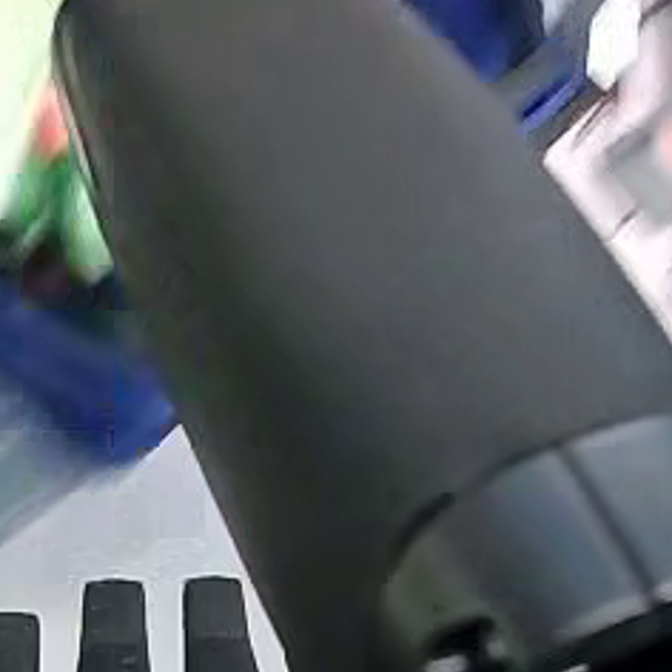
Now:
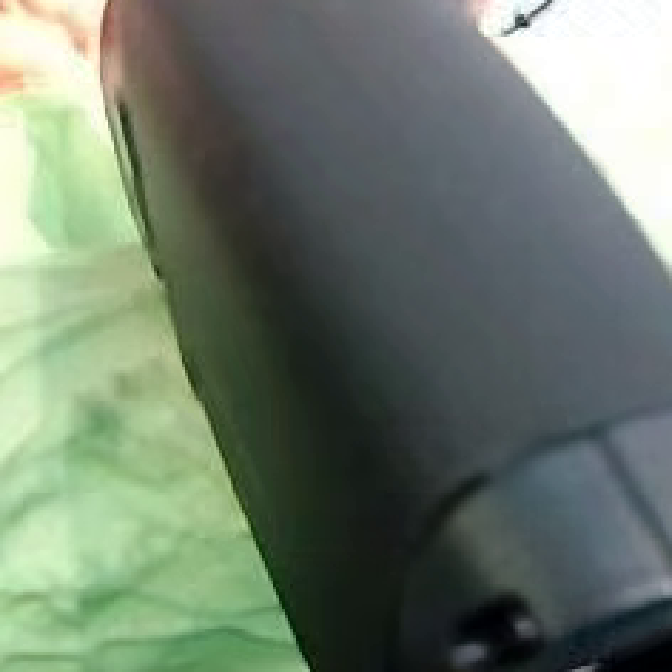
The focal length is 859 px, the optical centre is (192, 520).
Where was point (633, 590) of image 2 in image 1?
on the gripper
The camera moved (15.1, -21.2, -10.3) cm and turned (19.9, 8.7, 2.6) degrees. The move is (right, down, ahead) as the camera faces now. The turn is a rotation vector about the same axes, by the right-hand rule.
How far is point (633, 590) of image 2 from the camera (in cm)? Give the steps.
In image 1: it moves with the camera, so can't triangulate
Depth by eye ≈ 4.9 cm
